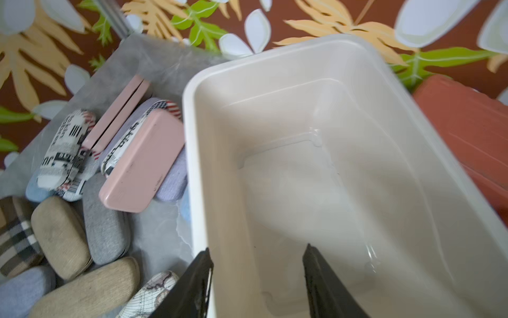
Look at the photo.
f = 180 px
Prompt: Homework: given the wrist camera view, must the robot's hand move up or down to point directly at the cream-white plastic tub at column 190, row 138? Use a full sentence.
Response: In image space, the end effector points at the cream-white plastic tub at column 190, row 138 after moving up.

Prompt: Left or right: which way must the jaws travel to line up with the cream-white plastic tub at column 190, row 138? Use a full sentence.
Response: Compared with the jaws, the cream-white plastic tub at column 190, row 138 is off to the left.

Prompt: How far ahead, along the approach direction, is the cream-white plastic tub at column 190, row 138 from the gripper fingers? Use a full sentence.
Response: The forward offset of the cream-white plastic tub at column 190, row 138 from the gripper's fingertips along the tool axis is 11.2 cm.

